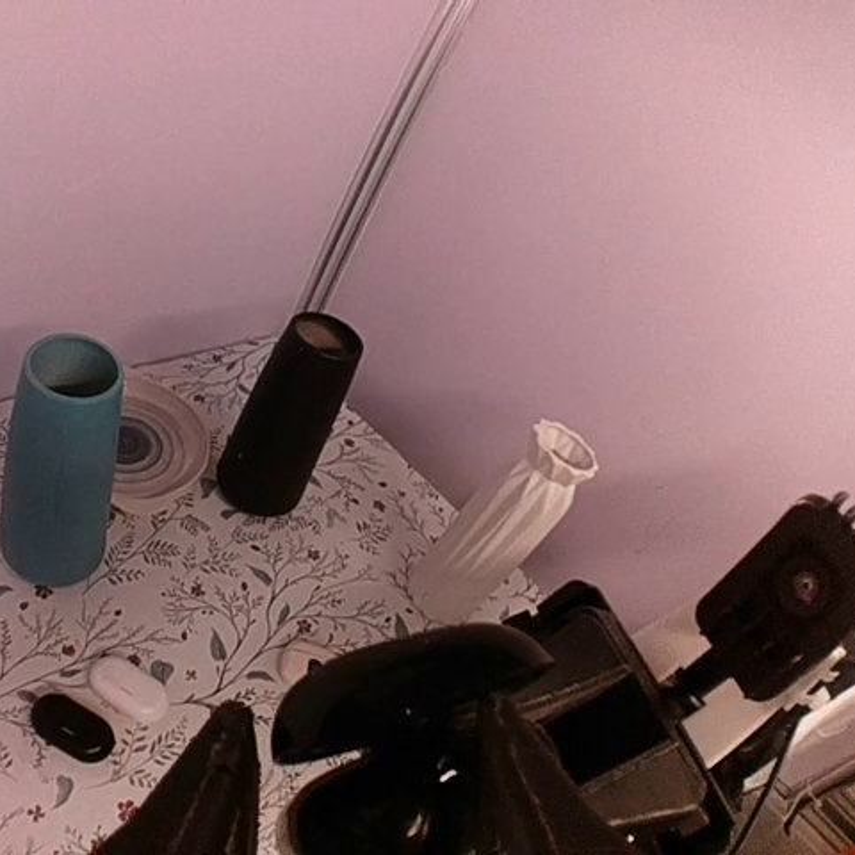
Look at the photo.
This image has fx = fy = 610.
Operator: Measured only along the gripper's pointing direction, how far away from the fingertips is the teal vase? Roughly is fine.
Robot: Around 0.26 metres
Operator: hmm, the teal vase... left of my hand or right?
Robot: Left
